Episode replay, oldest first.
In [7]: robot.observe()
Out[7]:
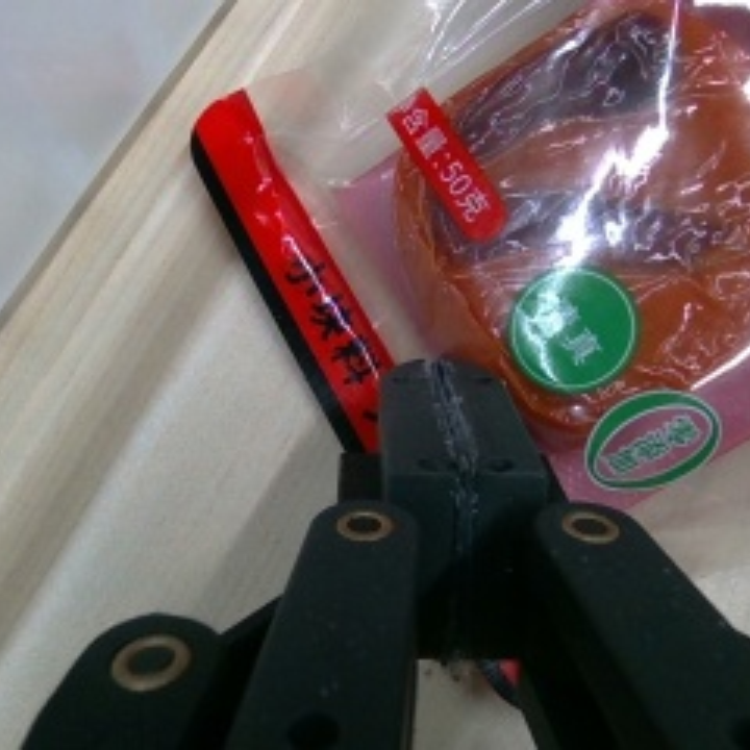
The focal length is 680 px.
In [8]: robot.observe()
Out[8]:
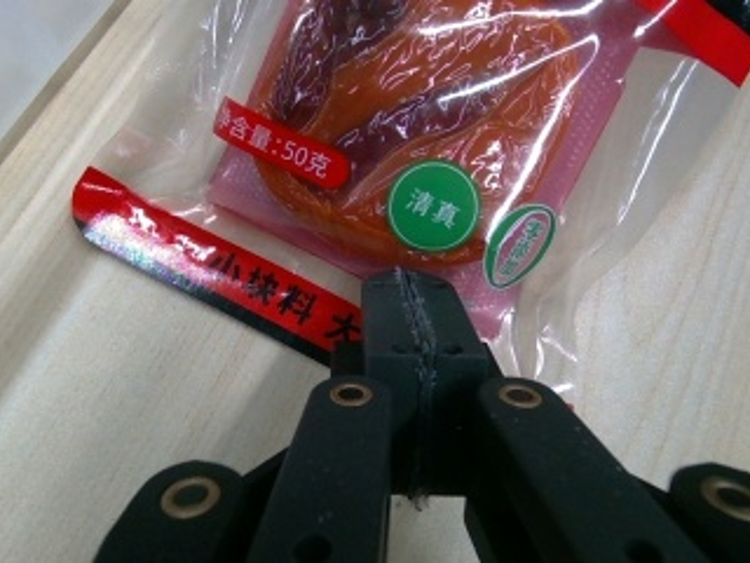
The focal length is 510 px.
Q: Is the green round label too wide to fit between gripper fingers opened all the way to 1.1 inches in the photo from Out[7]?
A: No
